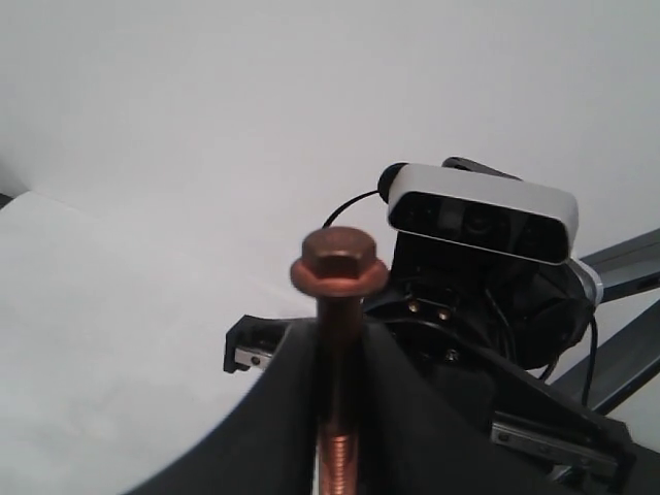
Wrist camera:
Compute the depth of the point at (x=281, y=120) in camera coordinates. Around 689 millimetres
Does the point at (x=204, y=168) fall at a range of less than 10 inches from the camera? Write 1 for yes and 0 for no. 0
